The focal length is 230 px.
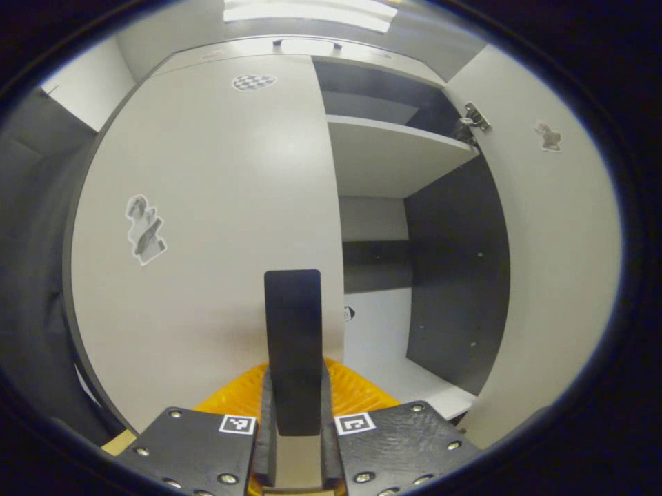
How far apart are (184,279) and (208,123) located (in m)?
0.16

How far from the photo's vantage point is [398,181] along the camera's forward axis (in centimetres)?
40.5

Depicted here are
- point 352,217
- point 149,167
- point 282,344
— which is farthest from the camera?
point 352,217

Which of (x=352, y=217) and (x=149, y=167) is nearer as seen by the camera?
(x=149, y=167)

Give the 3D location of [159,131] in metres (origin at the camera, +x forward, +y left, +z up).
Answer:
(0.137, 0.159, 0.134)

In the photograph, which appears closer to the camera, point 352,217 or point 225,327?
point 225,327

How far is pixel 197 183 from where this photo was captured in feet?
0.46

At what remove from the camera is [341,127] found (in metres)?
0.22

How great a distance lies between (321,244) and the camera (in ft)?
0.51

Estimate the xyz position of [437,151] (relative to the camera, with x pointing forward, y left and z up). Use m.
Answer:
(0.276, -0.167, 0.161)

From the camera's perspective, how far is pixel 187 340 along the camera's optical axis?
0.403 ft

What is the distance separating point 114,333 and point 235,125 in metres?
0.24

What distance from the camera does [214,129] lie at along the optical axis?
15.0cm

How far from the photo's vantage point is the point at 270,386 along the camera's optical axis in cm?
9.6

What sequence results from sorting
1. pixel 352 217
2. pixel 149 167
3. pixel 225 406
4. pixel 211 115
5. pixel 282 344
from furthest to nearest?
1. pixel 352 217
2. pixel 211 115
3. pixel 149 167
4. pixel 282 344
5. pixel 225 406

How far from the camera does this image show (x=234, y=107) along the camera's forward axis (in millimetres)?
158

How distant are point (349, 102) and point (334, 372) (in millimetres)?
472

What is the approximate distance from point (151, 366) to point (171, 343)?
0.131 feet

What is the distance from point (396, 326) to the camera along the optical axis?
0.49 meters

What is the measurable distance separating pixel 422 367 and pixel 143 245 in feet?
1.89

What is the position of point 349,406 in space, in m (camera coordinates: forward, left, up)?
(0.075, -0.013, -0.081)

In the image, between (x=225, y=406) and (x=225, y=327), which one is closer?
(x=225, y=406)

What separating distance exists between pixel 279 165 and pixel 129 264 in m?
0.15
